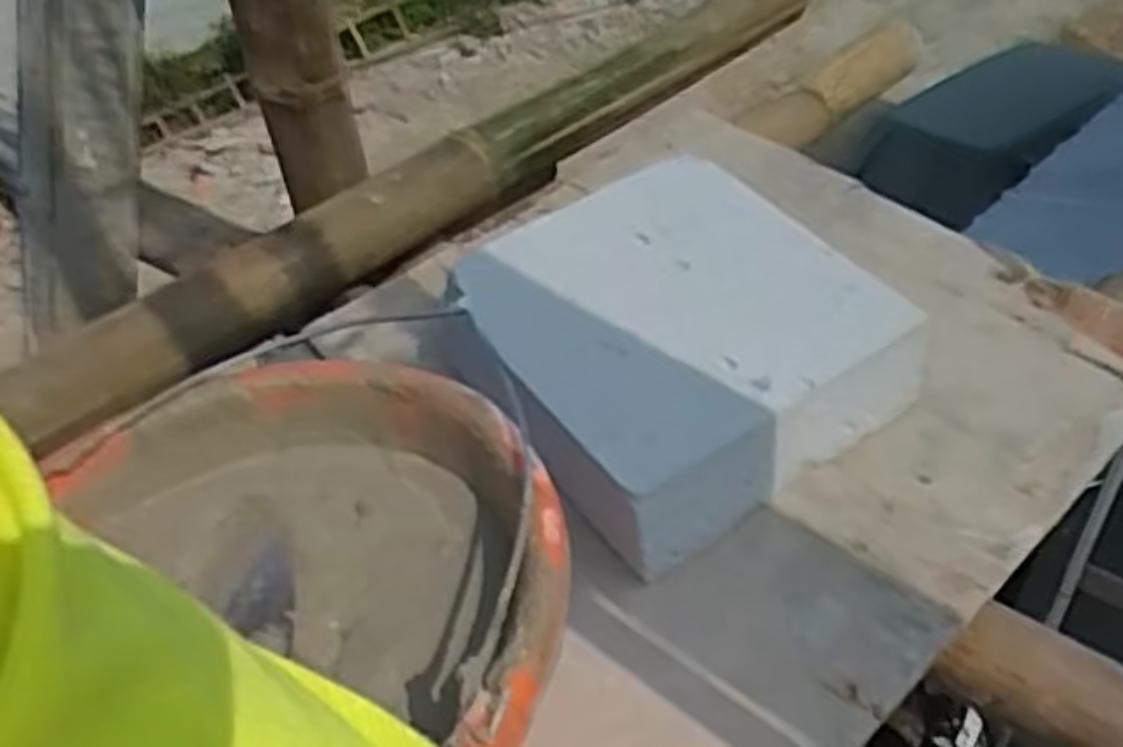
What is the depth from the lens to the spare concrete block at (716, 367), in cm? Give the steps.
Opposite edges: (561, 491), (877, 277)
Actual span parallel to the image plane ≈ 21.8 cm
Span in pixels = sqrt((877 - 561)^2 + (491 - 277)^2) = 382 px
Focal length ≈ 1110 px
Distance = focal length * actual span / span in pixels = 1110 * 21.8 / 382 = 63.3 cm
